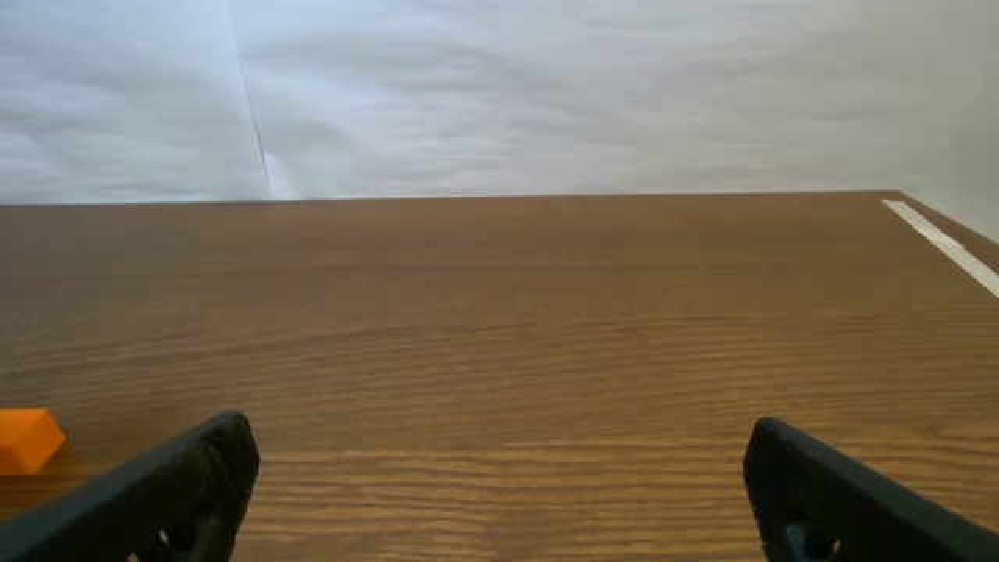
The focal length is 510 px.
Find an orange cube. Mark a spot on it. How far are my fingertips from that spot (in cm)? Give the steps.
Where the fingertips would meet: at (498, 443), depth ~ 9.9 cm
Orange cube: at (28, 441), depth ~ 29.2 cm
Ahead = object depth - fingertip depth = 29.2 - 9.9 = 19.3 cm
Right of the fingertips ~ -26.9 cm
Down from the fingertips ~ 5.8 cm
Total distance = sqrt(ahead**2 + right**2 + down**2) = sqrt(19.3**2 + (-26.9)**2 + 5.8**2) = 33.6 cm
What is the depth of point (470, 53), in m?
0.54
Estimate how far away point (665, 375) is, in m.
0.37
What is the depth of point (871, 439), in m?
0.32
